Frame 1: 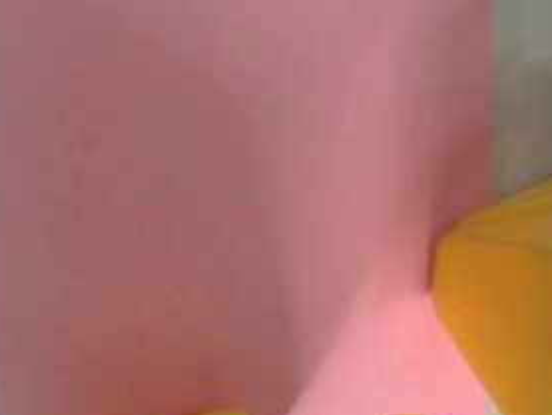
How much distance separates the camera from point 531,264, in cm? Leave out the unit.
10.2

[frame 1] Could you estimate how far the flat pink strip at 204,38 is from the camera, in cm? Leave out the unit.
10.7

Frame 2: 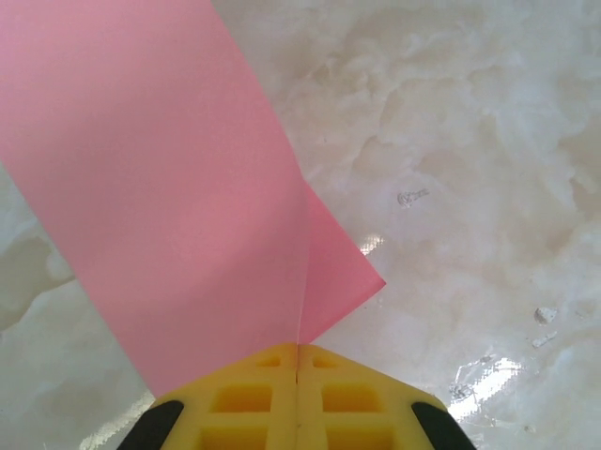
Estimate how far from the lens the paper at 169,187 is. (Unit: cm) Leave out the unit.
14.9

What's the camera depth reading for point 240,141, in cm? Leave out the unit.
15.5

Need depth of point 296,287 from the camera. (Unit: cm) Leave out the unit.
14.5

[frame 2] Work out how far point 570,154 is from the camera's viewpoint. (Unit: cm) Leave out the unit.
16.2

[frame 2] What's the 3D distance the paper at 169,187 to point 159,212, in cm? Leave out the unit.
1.1

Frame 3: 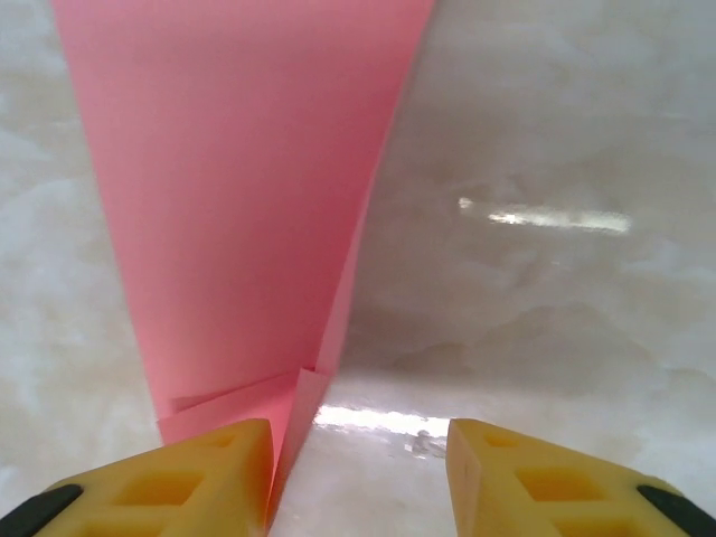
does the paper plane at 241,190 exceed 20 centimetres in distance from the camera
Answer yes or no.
No.

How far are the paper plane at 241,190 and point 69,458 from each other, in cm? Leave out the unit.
9.6

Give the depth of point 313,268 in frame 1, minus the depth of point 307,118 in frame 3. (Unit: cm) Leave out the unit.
2.1

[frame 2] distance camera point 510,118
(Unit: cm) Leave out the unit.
16.4

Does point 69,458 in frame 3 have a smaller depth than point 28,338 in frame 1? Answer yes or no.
No.

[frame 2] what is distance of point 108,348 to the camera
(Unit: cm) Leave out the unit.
14.0

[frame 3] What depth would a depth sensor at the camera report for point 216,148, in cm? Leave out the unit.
10.7

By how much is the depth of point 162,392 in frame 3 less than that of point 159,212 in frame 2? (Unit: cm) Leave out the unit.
2.5

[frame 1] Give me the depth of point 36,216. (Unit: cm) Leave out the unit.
10.3

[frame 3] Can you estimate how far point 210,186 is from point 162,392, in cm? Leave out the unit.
5.9

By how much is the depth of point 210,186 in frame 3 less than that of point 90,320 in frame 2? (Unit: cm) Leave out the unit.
3.3

